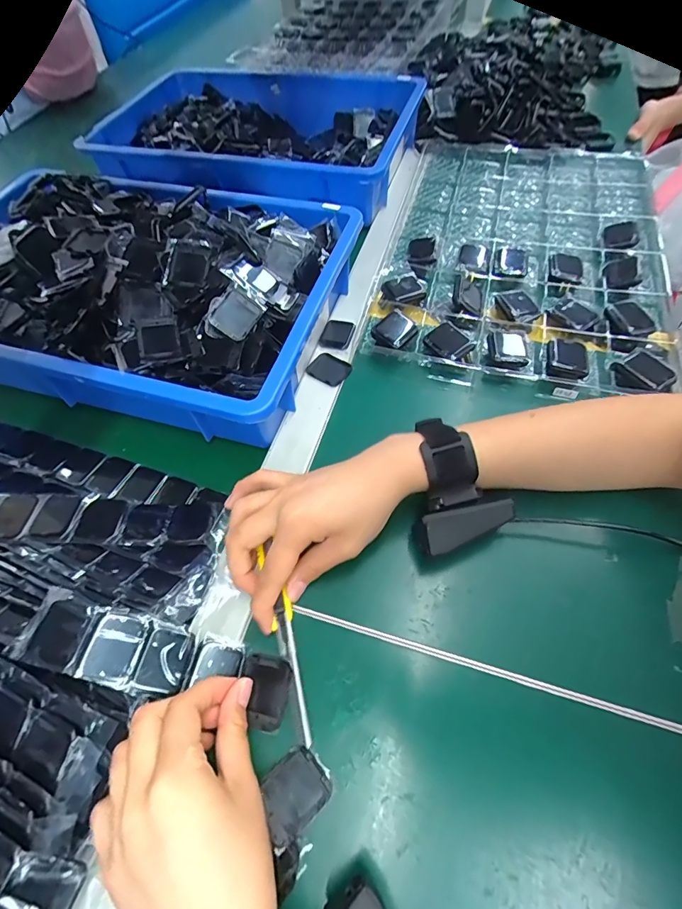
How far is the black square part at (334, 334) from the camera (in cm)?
44.1
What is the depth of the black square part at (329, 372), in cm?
41.8
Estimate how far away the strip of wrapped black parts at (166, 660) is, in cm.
26.9
